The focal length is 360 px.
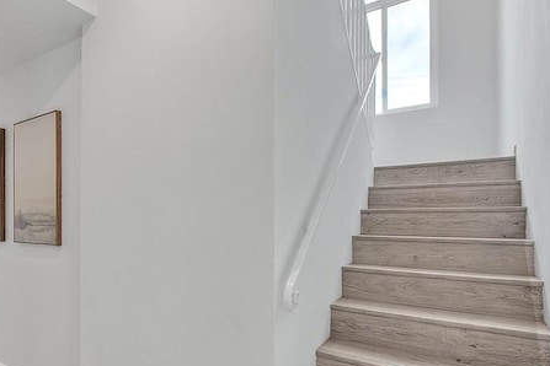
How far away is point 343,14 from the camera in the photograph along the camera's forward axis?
8.30 feet

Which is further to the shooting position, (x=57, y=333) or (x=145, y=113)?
(x=57, y=333)

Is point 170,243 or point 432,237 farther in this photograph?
point 432,237

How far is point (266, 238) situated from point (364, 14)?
103 inches

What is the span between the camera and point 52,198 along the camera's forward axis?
221 cm

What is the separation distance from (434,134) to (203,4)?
3.54m

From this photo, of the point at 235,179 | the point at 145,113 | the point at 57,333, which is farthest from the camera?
the point at 57,333

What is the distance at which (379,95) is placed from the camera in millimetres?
4811

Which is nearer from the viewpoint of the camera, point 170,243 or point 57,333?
point 170,243

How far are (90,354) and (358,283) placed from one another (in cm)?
160

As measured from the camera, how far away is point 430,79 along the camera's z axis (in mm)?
4597

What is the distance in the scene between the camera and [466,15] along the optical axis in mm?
4442

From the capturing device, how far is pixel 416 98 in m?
4.66

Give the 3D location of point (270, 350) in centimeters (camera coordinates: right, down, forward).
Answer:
(-2, 64, 134)

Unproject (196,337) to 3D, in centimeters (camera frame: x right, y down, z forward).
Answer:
(-34, 67, 150)

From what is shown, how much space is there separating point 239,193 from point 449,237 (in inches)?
61.2

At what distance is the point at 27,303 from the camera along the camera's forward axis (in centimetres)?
234

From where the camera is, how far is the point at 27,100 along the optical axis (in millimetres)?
2518

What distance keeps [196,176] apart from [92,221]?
80 cm

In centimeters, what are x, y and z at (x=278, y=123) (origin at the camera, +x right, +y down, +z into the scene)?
(1, -23, 146)

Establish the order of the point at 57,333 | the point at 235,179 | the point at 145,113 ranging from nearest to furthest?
1. the point at 235,179
2. the point at 145,113
3. the point at 57,333

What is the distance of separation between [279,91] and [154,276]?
1.01 meters

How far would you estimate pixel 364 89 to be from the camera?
2.99 metres
